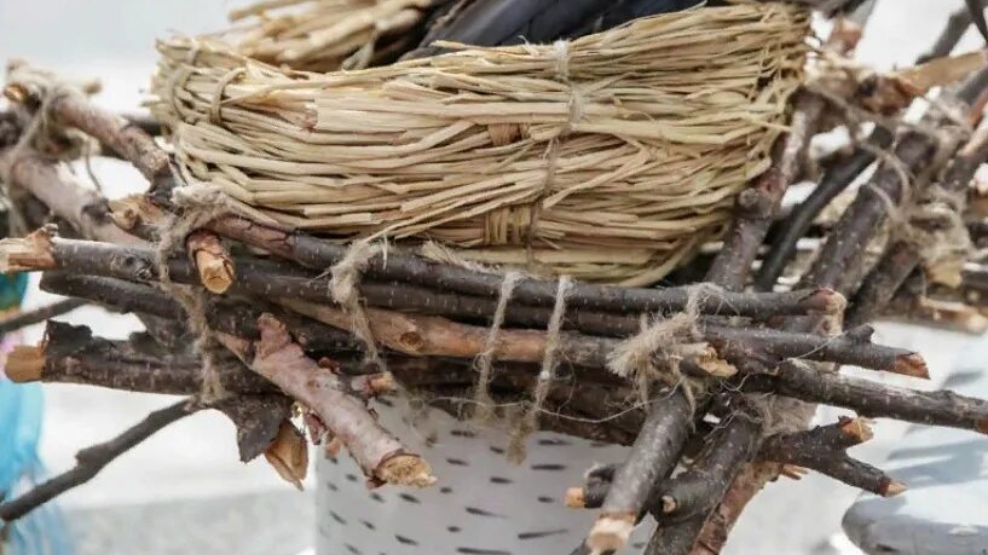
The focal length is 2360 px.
From the camera's point of view, is the wooden stick at (523, 289) more than 0.7 meters away? Yes or no?
yes
If I'm looking through this camera, how far away is the woven straw nest at (485, 128)? Answer in a sentence.
Looking through the camera, the woven straw nest at (485, 128) is about 1.22 meters away.
Along the viewing direction, how far away is the spot at pixel (432, 289)? Answer in a sentence.
The distance between the lens and the spot at pixel (432, 289) is 1.20 meters.
how far between the wooden stick at (523, 289) and the woven straw nest at (485, 128)
Answer in a sentence.
The straight-line distance between the wooden stick at (523, 289) and the woven straw nest at (485, 128) is 0.09 meters.
How far apart are the spot at pixel (432, 289) and the spot at pixel (351, 166) in real space, point to point? Answer in a sentence.
The spot at pixel (351, 166) lies at a distance from the spot at pixel (432, 289) of about 0.08 meters.
Estimate how far from the lens the spot at pixel (934, 201) is. Answer in a sentence.
Measured from the camera, the spot at pixel (934, 201) is 1.37 meters away.
Report the depth value at the spot at pixel (639, 109). Answer in a sentence.
Seen from the camera, the spot at pixel (639, 109) lies at a depth of 1.24 meters.
Estimate the distance that separates the spot at pixel (639, 109) and the spot at pixel (934, 201). Answer in a sentence.
The segment joining the spot at pixel (639, 109) and the spot at pixel (934, 201) has a length of 0.22 meters.
